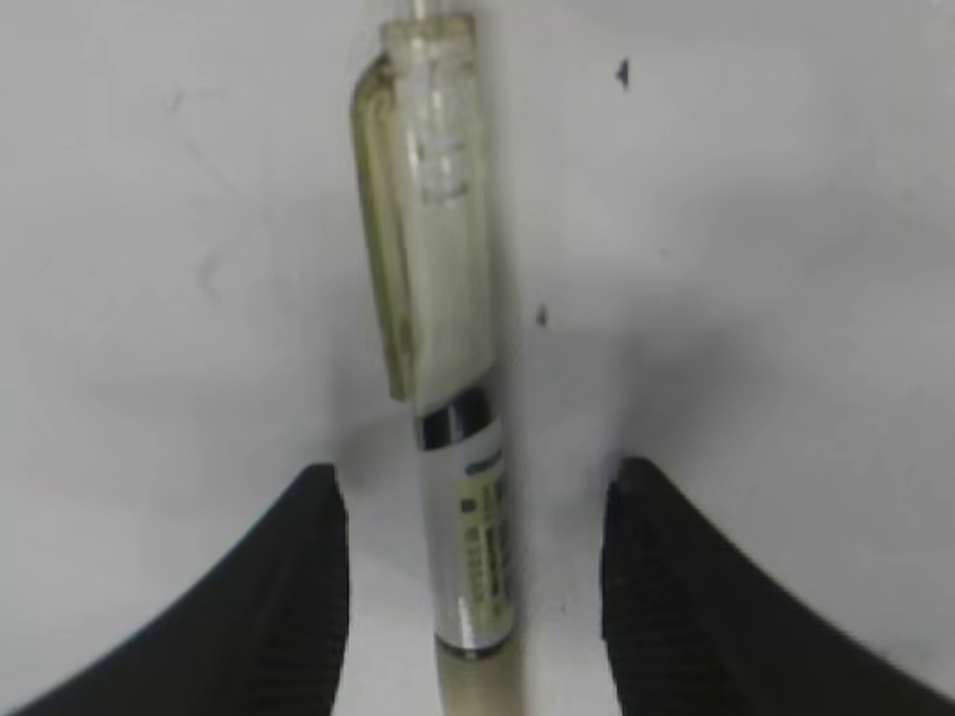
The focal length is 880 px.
- wrist camera: gripper needs up or down to point at the cream pen at 441,265?
- Needs to go up.
- side-to-side offset of the cream pen at 441,265 from fingertips
Answer in millimetres.
- Maybe 4mm to the left.
- Tell me the distance from the camera to the cream pen at 441,265. Answer in millimetres.
- Its depth is about 106mm.
